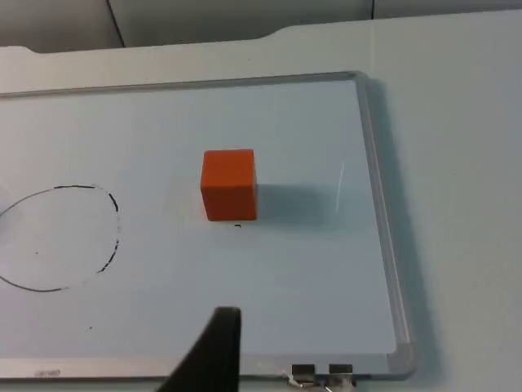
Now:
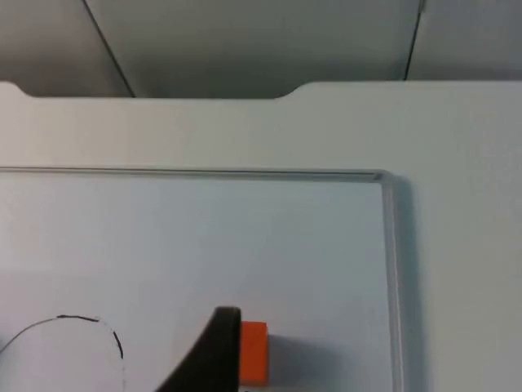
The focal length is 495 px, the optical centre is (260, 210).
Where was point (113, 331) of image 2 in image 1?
[109, 193]
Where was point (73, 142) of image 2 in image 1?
[76, 77]
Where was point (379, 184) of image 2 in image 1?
[353, 81]
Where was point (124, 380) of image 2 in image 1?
[119, 226]
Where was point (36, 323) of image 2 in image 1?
[34, 194]
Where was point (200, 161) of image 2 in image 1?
[191, 80]
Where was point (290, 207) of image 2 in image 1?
[274, 101]
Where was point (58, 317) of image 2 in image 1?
[55, 188]
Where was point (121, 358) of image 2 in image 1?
[116, 211]
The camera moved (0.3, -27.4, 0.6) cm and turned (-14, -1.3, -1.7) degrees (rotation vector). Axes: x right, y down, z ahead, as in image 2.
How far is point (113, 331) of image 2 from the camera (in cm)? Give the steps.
In image 1: (109, 193)
Lens distortion: small
Corrected for the turn = (109, 193) rotated by (14, 1.3, 1.7) degrees = (118, 64)
Shift in y = 64 - 331 = -267 px
Pixels from centre = 64 - 210 = -146 px
Depth = (focal length * move down - pixels from centre * move ahead) / shift = (495 * (-27.4) - (-146) * 0.6) / (-267) = (-13563 - (-87.6)) / (-267) = -13475.4 / (-267) = 50.5 cm
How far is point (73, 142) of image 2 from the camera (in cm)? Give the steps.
In image 1: (76, 77)
Lens distortion: small
Corrected for the turn = (76, 77) rotated by (14, 1.3, 1.7) degrees = (76, -69)
Shift in y = -69 - 142 = -211 px
Pixels from centre = -69 - 210 = -279 px
Depth = (focal length * move down - pixels from centre * move ahead) / shift = (495 * (-27.4) - (-279) * 0.6) / (-211) = (-13563 - (-167.4)) / (-211) = -13395.6 / (-211) = 63.5 cm
